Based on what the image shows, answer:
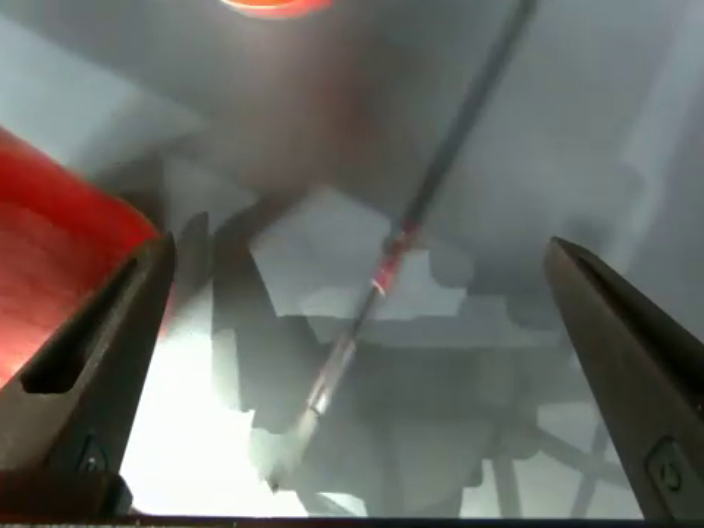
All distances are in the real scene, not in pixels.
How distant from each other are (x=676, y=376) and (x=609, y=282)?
2.4 cm

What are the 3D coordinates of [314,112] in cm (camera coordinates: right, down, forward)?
(-1.6, -6.2, 19.6)

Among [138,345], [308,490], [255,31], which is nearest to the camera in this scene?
[138,345]

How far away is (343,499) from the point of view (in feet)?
0.553

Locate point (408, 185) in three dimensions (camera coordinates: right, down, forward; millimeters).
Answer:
(22, -31, 192)

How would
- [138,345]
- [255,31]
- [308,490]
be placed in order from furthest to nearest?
[255,31] > [308,490] > [138,345]

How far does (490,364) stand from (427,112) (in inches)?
3.94

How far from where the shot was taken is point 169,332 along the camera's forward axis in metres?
0.178

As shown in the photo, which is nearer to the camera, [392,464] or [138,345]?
[138,345]

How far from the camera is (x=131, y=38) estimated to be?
0.195m

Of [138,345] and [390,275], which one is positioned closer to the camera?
[138,345]

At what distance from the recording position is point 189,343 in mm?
177

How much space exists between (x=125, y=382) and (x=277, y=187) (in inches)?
4.57

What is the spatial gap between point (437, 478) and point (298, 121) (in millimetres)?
146

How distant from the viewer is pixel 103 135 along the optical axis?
189 millimetres

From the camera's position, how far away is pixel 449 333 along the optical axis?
18.0cm

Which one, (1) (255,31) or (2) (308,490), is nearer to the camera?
(2) (308,490)

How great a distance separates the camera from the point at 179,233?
0.612ft

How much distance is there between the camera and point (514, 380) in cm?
17.7

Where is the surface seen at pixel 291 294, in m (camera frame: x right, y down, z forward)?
(-0.023, 0.011, 0.182)

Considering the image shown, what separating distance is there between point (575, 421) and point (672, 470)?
0.100 meters

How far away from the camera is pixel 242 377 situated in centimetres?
17.5

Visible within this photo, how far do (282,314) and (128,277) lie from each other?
0.277 feet
